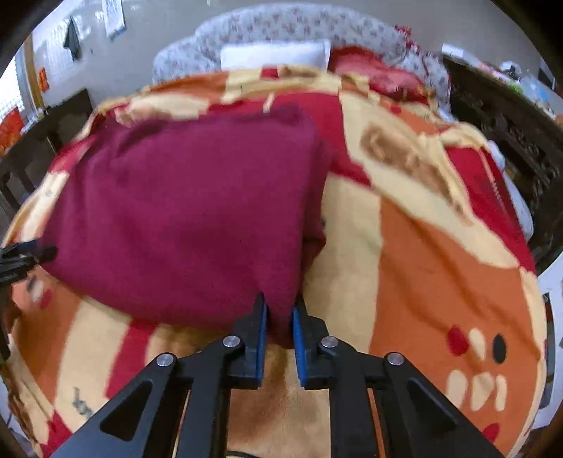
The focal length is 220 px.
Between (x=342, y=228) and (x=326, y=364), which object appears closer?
(x=326, y=364)

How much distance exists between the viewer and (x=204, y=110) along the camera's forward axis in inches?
13.75

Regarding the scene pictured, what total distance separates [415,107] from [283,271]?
2.296 feet

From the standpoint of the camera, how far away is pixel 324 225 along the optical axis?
15.6 centimetres

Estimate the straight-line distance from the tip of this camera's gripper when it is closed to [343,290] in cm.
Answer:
4.7

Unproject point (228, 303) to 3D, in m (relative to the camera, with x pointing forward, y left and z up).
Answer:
(0.120, 0.028, -0.035)

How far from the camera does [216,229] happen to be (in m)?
0.13

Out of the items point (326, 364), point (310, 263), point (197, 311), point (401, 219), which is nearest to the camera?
point (326, 364)

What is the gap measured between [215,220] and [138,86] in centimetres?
156.4

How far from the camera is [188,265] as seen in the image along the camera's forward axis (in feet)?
0.42

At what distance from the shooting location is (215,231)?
0.428ft

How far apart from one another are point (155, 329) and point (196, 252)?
74 mm

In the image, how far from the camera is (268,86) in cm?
35.8

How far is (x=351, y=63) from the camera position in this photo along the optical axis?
541mm

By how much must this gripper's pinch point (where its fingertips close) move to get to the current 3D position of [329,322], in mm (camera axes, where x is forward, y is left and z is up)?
(4, -33, -16)

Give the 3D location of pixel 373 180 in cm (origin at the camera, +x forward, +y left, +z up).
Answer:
(18.1, -8.9, 5.8)

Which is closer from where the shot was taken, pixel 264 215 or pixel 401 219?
pixel 264 215

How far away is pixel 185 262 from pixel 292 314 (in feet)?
0.24

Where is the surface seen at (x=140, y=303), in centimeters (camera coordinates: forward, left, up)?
(12.5, 9.5, -4.2)

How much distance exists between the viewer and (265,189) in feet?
0.44

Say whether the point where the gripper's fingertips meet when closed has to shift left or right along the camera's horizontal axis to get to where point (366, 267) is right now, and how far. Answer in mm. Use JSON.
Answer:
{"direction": "right", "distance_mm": 64}

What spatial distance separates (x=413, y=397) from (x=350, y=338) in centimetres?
8.4

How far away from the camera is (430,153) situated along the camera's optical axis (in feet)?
0.96

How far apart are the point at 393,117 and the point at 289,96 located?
19.2 centimetres

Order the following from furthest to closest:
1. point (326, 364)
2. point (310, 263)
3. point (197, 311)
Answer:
point (310, 263), point (197, 311), point (326, 364)

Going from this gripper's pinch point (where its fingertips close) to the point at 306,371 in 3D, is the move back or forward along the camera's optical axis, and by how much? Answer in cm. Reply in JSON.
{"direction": "back", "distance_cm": 6.4}

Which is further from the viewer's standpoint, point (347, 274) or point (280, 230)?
point (347, 274)
